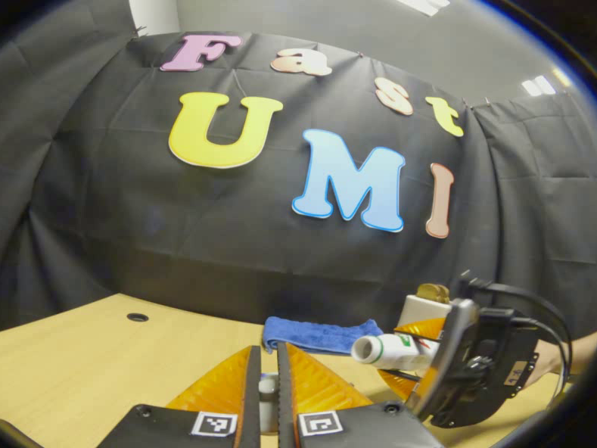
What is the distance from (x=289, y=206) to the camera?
68.6 cm

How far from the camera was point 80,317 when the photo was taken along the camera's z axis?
0.341 meters

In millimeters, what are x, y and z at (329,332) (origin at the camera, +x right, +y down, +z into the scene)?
(94, 335, 600)

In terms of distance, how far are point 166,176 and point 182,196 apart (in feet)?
0.298

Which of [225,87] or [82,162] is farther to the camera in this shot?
[225,87]

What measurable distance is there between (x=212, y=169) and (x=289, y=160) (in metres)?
0.229

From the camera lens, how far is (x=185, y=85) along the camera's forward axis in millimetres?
677

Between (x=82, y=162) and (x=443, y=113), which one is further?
(x=443, y=113)

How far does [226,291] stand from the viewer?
2.040 ft

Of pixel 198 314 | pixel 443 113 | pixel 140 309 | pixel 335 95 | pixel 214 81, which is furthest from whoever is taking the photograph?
pixel 443 113

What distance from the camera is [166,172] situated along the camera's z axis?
0.617m

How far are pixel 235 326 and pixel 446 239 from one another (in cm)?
81.9

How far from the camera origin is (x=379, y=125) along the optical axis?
0.819 meters

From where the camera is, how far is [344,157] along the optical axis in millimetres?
751

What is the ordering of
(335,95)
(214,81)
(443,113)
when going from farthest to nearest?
(443,113), (335,95), (214,81)

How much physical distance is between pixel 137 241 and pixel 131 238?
2.3 centimetres

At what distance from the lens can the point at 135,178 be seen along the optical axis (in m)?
0.591

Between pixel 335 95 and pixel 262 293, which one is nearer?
pixel 262 293

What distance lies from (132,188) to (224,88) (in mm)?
504

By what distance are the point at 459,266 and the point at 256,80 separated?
112.0 cm

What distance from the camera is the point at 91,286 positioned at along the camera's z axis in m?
0.523

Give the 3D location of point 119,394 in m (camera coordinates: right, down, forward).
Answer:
(-0.228, 0.258, 0.174)

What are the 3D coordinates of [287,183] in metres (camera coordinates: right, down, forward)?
(-0.031, -0.134, 0.695)
